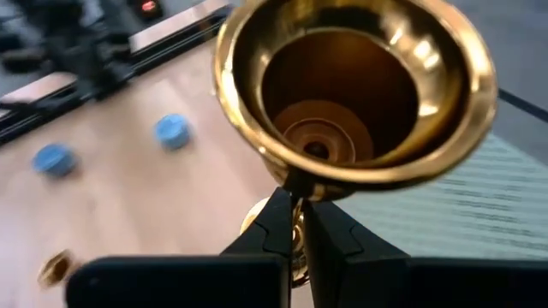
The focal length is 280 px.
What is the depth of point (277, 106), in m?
0.103
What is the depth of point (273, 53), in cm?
9.4
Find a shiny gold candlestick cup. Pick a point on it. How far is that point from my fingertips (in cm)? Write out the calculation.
Where the fingertips would meet: pixel (299, 199), depth ~ 10.9 cm
Shiny gold candlestick cup: pixel (356, 80), depth ~ 10.3 cm
Ahead = object depth - fingertip depth = 10.3 - 10.9 = -0.6 cm
Right of the fingertips ~ 2.1 cm
Down from the fingertips ~ -4.5 cm
Total distance = sqrt(ahead**2 + right**2 + down**2) = sqrt((-0.6)**2 + 2.1**2 + (-4.5)**2) = 5.0 cm
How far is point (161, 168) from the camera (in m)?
0.514
